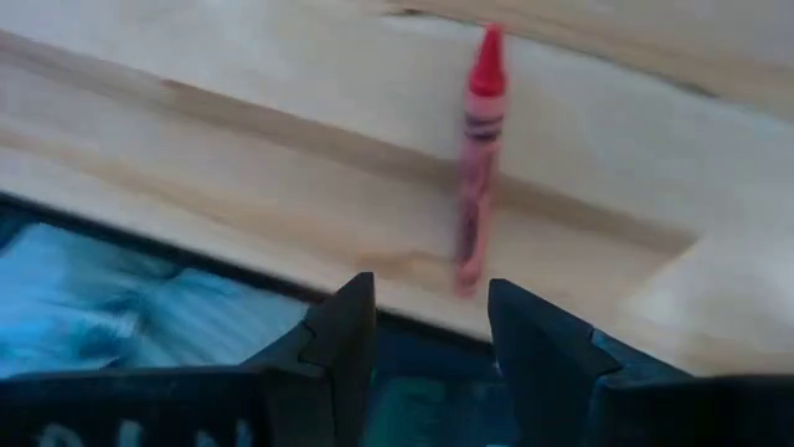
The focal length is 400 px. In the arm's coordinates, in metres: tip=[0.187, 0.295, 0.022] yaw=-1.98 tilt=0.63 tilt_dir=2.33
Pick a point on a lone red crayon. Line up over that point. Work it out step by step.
Lone red crayon: at (478, 148)
Spot straight below the gripper: (461, 219)
Gap right in the image ≈ 0.001 m
Gap up in the image ≈ 0.029 m
Image right, in the arm's axes = (cos(yaw), sin(yaw)) = (cos(-1.98), sin(-1.98)) = (-0.398, -0.917)
Image up, in the arm's axes = (-sin(yaw), cos(yaw)) = (0.917, -0.398)
Move = gap right · image right + gap up · image up = 0.001 · (-0.398, -0.917) + 0.029 · (0.917, -0.398) = (0.026, -0.012) m
New position = tip + move = (0.187, 0.295) + (0.026, -0.012) = (0.213, 0.283) m
Length of the move = √(0.026² + (-0.012)²) = 0.029 m
Lined up before moving (within 0.02 m)? 0.029 ≥ 0.02, so no
